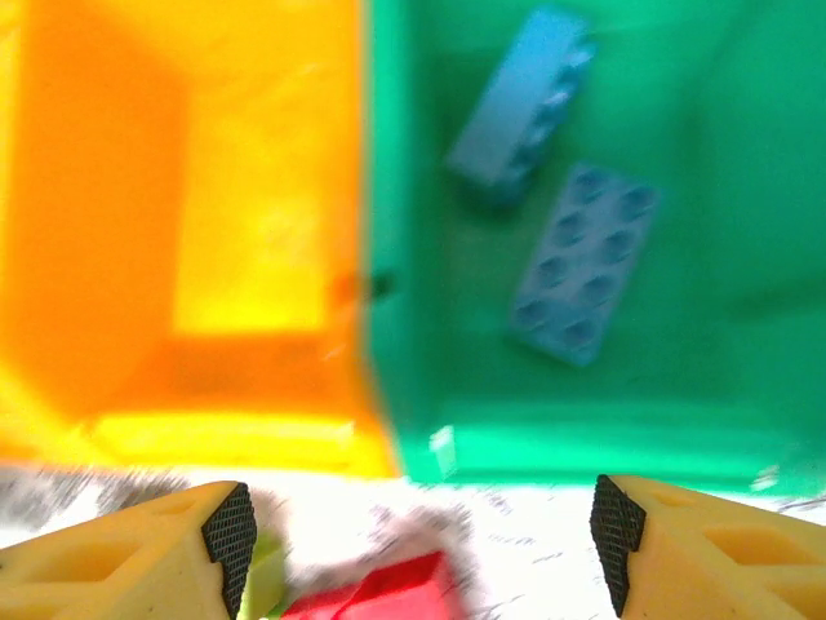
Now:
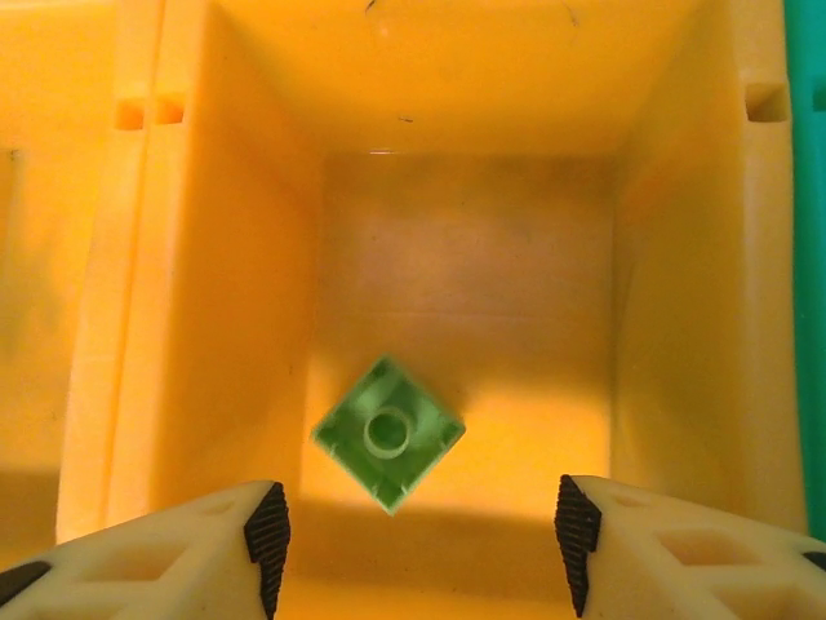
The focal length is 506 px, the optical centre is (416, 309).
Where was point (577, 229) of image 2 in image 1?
hidden
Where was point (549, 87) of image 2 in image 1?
out of view
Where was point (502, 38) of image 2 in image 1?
out of view
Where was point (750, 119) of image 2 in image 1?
out of view
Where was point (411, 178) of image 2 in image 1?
[255, 94]
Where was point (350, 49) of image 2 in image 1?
out of view
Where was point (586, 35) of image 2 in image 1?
out of view
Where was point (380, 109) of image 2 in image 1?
[203, 34]
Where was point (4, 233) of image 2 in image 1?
out of view
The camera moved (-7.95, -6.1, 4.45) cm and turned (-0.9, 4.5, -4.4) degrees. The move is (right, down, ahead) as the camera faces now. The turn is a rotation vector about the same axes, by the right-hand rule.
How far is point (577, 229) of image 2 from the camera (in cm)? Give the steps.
In image 1: hidden, so can't triangulate
Depth ≈ 16.4 cm
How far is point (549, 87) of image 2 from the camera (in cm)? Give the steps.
In image 1: out of view, so can't triangulate
Depth ≈ 12.8 cm
